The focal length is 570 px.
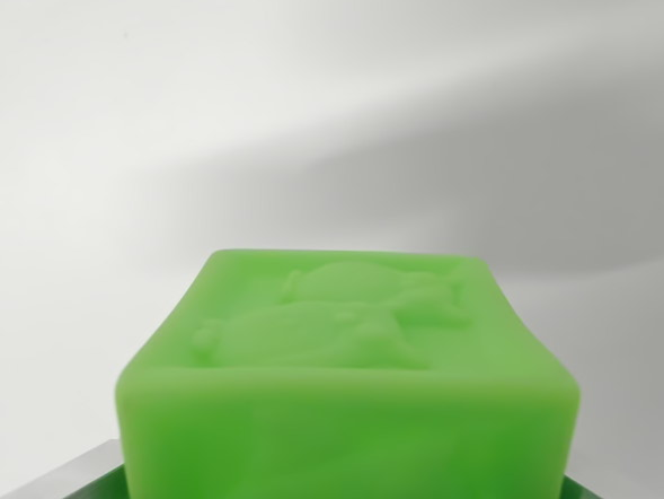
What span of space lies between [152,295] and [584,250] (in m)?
0.161

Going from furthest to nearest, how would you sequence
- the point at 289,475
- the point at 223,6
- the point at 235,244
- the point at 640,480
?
the point at 640,480, the point at 235,244, the point at 223,6, the point at 289,475

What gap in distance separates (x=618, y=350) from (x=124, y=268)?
19.0 cm

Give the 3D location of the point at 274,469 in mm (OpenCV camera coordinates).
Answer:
(-7, 28, 74)

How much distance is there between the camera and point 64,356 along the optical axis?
22.6 centimetres

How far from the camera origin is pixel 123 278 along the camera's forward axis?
0.217 m

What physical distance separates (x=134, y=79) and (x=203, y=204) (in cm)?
4.7

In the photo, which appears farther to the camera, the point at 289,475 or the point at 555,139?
the point at 555,139

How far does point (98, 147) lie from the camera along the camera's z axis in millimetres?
204

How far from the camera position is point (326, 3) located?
0.188m

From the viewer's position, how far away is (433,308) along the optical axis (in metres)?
0.088

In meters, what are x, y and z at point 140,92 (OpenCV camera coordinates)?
(-0.065, -0.053, 0.198)

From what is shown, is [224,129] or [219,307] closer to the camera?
[219,307]

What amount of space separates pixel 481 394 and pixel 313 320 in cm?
2.6

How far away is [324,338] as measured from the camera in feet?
0.259

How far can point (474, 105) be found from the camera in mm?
195

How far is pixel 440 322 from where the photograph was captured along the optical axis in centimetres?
8.7

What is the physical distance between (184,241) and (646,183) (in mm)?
167

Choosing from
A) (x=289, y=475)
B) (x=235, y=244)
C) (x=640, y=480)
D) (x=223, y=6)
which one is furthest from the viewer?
(x=640, y=480)

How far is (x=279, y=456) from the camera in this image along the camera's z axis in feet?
0.239

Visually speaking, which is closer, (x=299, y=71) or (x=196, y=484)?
(x=196, y=484)

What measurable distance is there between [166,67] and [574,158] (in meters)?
0.143

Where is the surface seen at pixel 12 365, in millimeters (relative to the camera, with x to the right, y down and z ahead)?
(-124, 45, 228)
